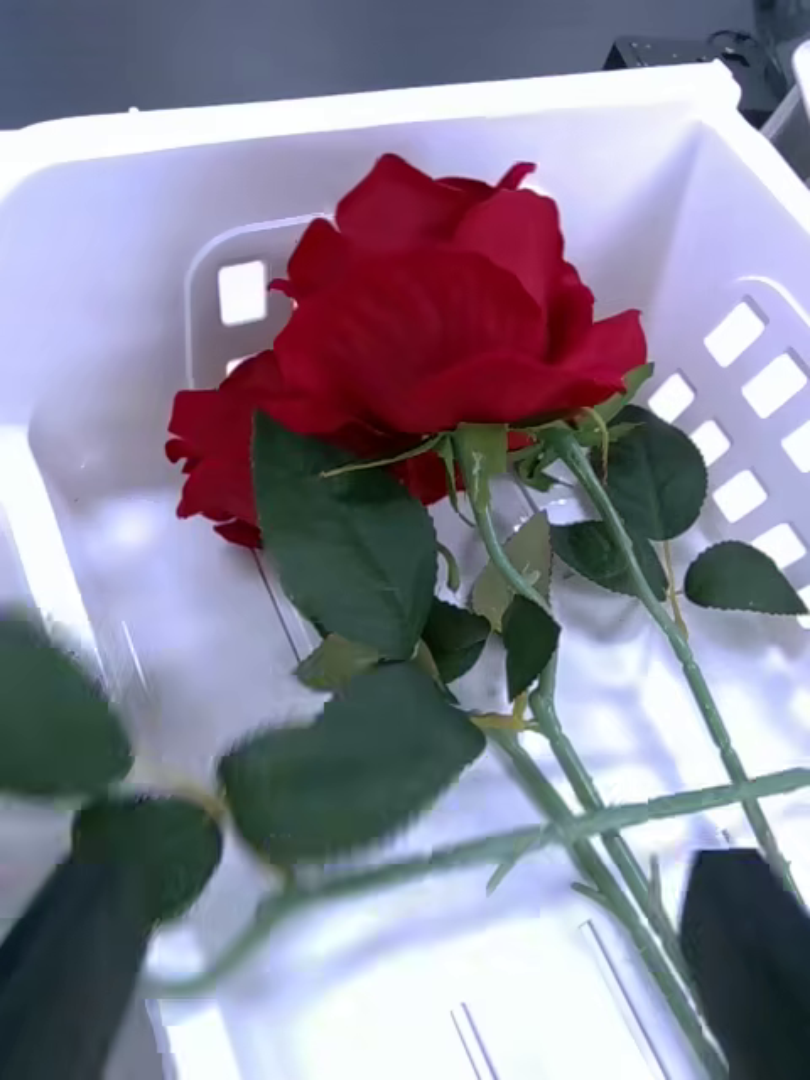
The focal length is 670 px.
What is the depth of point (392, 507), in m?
0.17
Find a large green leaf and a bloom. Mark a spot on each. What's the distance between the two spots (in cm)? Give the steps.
Large green leaf: pixel (363, 557), depth ≈ 16.5 cm
Bloom: pixel (412, 306), depth ≈ 14.6 cm
Gap in the image plane ≈ 5.7 cm
Depth gap = 16.5 - 14.6 = 1.9 cm
Distance = sqrt(gap in the image plane^2 + depth gap^2) = sqrt(5.7^2 + 1.9^2) = 6.0 cm
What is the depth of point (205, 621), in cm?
22.4
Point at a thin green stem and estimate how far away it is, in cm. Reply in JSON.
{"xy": [566, 444], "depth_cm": 22.9}
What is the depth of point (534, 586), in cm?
19.1
